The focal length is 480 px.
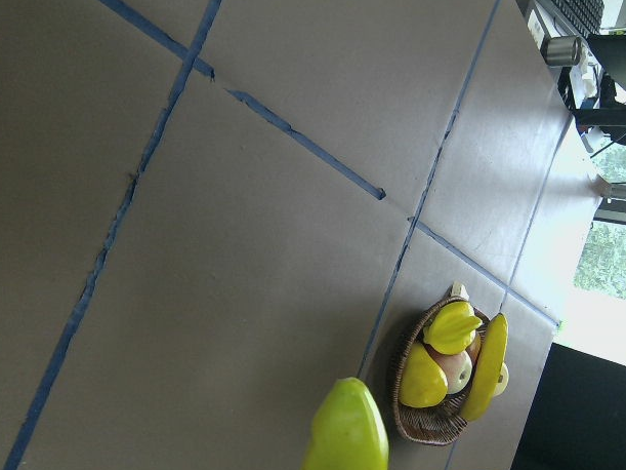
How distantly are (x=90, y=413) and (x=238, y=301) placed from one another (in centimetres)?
16.1

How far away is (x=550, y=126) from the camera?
37.66 inches

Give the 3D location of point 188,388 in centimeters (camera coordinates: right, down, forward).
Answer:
(-12.0, 14.7, 45.5)

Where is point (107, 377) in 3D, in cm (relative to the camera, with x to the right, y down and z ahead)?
(-17.1, 11.8, 39.5)

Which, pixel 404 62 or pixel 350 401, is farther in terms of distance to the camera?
pixel 404 62

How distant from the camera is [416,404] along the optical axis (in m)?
0.65

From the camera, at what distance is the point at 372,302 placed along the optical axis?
0.64m

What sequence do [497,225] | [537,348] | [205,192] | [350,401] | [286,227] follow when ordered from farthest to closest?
1. [537,348]
2. [497,225]
3. [286,227]
4. [205,192]
5. [350,401]

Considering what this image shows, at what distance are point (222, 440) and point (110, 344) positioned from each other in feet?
0.59

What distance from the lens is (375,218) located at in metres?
0.61

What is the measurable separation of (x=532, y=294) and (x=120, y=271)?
3.096 feet

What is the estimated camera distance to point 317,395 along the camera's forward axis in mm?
595

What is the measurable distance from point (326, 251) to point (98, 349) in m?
0.27

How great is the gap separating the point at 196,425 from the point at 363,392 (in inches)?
15.17

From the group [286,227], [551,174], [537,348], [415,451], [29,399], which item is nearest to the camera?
[29,399]

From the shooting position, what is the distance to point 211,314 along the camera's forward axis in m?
0.46

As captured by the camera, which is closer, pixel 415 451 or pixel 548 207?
pixel 415 451

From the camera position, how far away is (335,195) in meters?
0.55

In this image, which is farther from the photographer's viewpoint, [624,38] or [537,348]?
[537,348]

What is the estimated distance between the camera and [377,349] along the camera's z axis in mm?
671

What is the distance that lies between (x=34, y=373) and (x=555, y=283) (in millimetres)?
1144

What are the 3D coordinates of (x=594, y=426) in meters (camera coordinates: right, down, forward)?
(1.092, 0.741, 1.829)

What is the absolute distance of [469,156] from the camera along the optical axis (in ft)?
2.46
